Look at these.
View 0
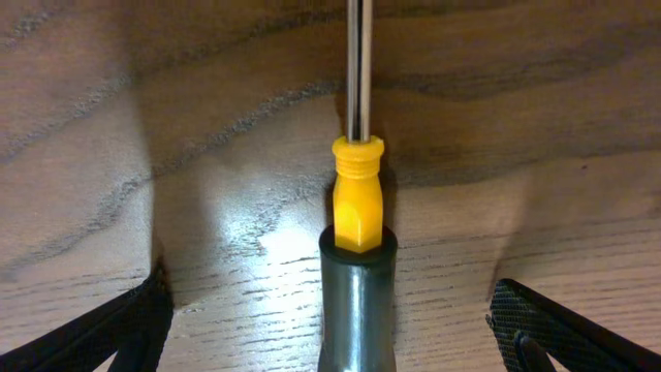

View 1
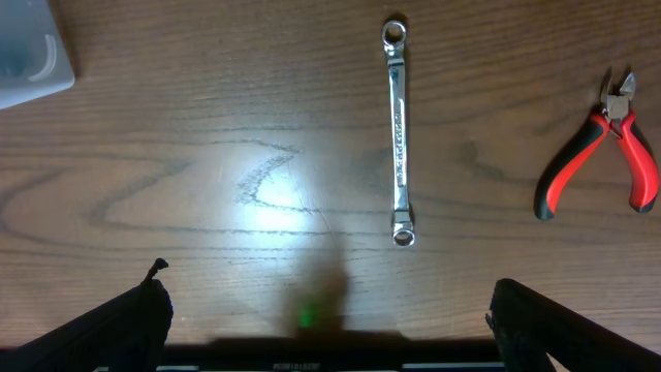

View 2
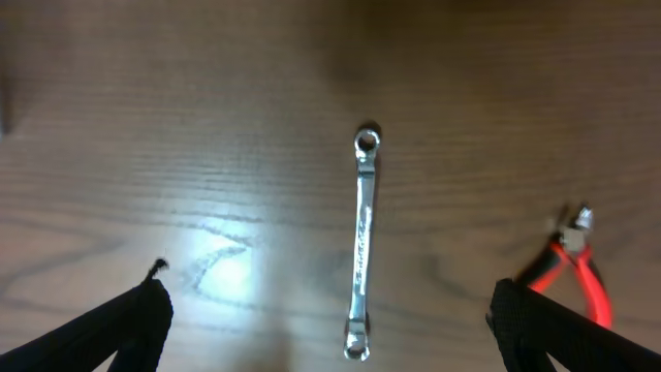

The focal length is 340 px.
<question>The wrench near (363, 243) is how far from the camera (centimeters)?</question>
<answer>22.4</answer>
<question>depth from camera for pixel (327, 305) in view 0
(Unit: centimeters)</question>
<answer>8.2</answer>
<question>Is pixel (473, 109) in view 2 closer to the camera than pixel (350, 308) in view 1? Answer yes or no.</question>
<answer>Yes.</answer>
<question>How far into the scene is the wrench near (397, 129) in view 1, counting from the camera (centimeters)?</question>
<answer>23.6</answer>
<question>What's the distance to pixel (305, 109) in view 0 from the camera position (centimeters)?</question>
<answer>7.2</answer>
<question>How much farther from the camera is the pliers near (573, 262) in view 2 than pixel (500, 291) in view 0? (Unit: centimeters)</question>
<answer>13.6</answer>
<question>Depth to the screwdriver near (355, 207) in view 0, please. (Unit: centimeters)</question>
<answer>6.9</answer>
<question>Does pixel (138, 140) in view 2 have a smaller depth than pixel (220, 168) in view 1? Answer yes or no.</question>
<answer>Yes.</answer>
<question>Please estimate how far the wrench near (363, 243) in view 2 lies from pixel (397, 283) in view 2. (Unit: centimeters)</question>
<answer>4.4</answer>
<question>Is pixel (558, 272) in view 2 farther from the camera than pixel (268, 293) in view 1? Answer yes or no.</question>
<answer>No.</answer>
